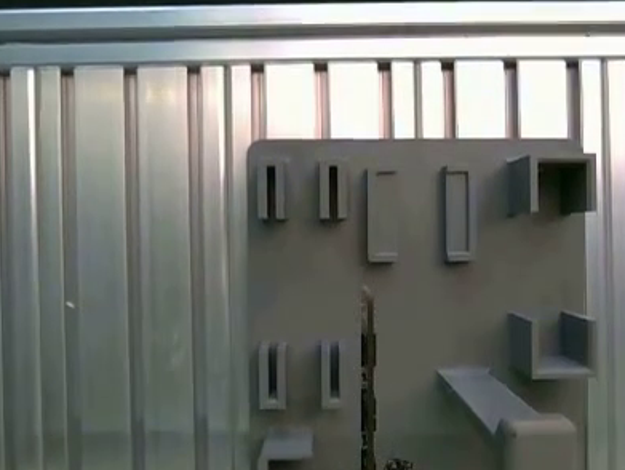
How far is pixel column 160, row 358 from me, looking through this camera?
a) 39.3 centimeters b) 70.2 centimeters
a
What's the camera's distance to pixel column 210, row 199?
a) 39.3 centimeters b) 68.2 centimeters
a
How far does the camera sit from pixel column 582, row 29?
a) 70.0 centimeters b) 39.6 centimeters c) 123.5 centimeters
b
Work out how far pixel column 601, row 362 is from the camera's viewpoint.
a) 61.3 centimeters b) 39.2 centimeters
b
